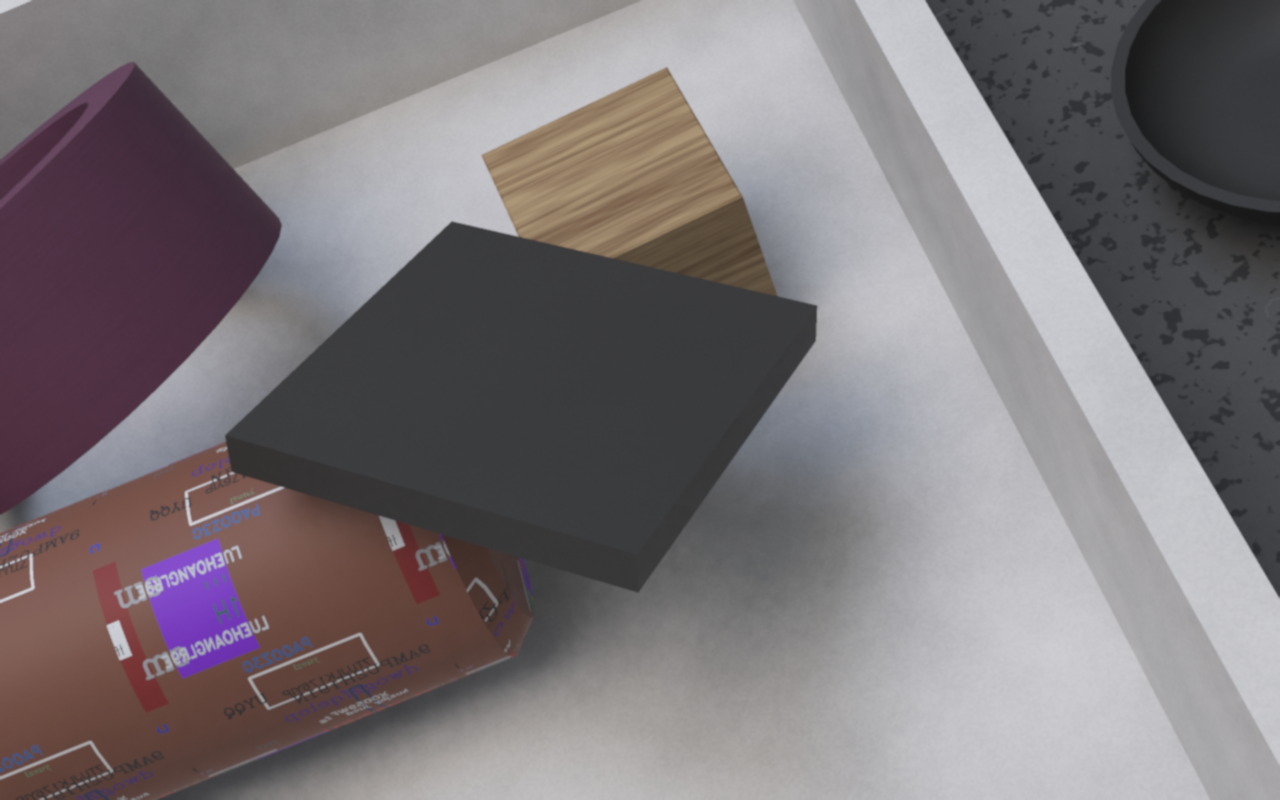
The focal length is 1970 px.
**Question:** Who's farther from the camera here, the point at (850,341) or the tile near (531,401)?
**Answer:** The point at (850,341).

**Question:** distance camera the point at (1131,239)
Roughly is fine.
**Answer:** Around 44 centimeters.

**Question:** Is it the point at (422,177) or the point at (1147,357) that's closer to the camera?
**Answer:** The point at (1147,357).

